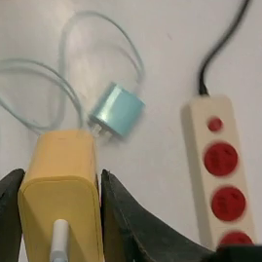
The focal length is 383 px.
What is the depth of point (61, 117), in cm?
41.6
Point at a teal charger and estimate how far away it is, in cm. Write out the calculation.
Location: (116, 110)
Edges: (105, 130), (130, 91)
Span in pixels = sqrt((130 - 105)**2 + (130 - 91)**2) = 46 px
True span ~ 4.8 cm
Depth = focal length * true span / span in pixels = 383 * 4.8 / 46 = 40.0 cm
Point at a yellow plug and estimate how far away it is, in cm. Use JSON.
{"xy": [60, 213], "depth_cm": 12.6}
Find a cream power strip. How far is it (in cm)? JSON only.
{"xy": [222, 183], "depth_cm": 38.5}
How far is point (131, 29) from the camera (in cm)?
43.5
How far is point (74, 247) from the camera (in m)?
0.13
